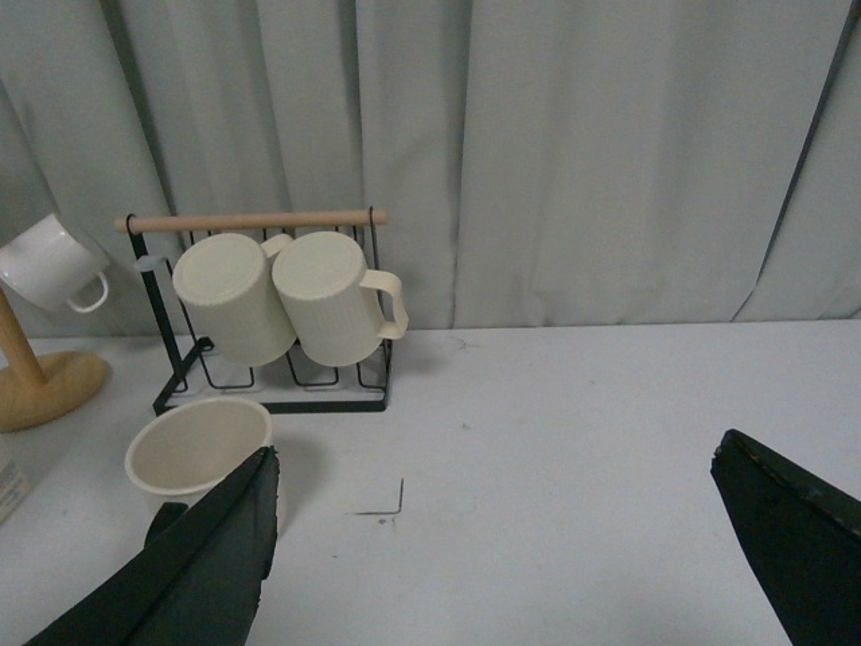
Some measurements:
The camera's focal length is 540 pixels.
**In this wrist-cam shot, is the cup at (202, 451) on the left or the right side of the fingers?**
The cup at (202, 451)? left.

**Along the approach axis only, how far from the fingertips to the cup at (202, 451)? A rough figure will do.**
Close to 24 cm.

